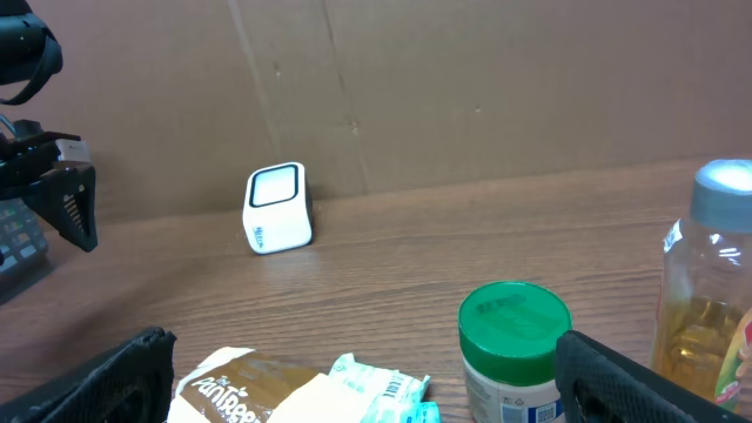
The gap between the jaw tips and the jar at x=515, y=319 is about 159 mm.
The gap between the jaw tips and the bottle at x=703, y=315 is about 195 mm.
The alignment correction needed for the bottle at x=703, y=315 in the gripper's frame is 168 mm to the right and 57 mm down.
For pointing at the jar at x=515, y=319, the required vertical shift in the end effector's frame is down.
